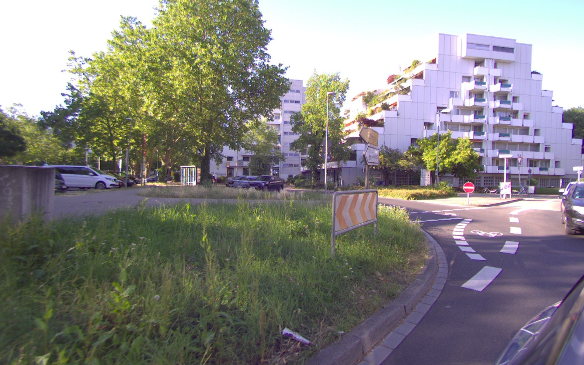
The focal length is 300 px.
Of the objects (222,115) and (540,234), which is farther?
(222,115)

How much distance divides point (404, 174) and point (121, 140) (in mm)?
41993

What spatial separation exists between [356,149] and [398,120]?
8737mm

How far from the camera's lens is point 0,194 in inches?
177

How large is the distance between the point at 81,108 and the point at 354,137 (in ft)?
125

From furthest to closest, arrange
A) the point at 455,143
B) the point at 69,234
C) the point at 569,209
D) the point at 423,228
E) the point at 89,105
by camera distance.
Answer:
the point at 455,143, the point at 89,105, the point at 569,209, the point at 423,228, the point at 69,234

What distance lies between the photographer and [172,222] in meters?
5.51

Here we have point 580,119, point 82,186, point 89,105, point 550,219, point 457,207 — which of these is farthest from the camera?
point 580,119

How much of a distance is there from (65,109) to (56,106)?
935mm

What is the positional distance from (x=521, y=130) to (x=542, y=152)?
17.4ft

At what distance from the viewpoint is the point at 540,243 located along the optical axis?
6.95m

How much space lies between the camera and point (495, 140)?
53723 millimetres

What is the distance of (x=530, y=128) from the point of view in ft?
180

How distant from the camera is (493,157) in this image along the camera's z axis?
52.6m

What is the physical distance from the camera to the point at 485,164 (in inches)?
2019

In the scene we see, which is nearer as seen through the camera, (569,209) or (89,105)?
(569,209)

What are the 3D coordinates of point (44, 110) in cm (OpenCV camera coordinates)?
(-2287, -618, 2832)

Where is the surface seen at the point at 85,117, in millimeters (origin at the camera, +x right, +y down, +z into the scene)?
(-18820, -5521, 28082)

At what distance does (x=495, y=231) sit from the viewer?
8.37m

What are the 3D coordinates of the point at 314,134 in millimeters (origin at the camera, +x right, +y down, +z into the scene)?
(3994, -6570, 46331)

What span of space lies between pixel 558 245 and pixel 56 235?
9669mm

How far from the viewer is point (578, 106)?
225 feet

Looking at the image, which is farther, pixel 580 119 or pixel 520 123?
pixel 580 119
